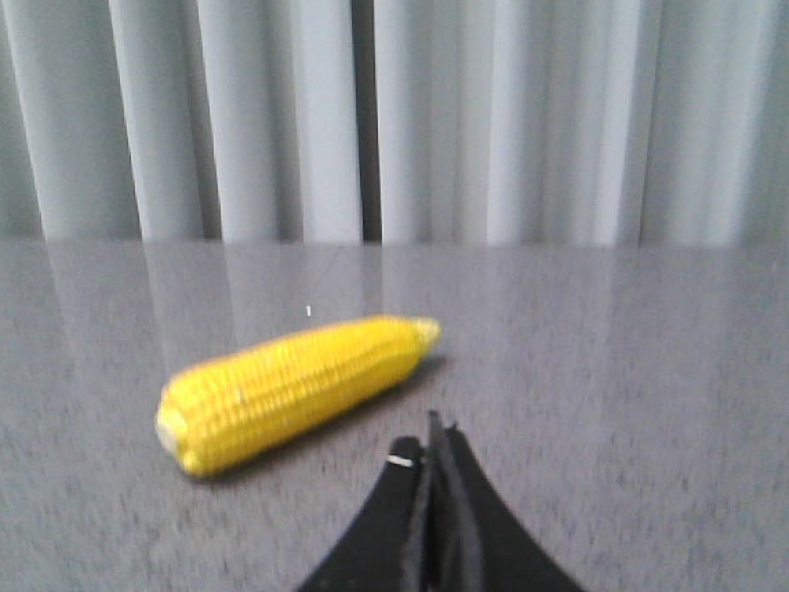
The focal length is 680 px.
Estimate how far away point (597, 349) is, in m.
0.47
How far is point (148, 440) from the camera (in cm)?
36.2
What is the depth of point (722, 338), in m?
0.48
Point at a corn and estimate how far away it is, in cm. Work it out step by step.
Pixel: (293, 388)
Opposite edges: (281, 338), (318, 426)
Size in pixels = sqrt((318 - 281)^2 + (426 - 338)^2) = 95 px
Real size: about 5.1 cm
Distance = focal length * real size / size in pixels = 680 * 5.1 / 95 = 36.5 cm
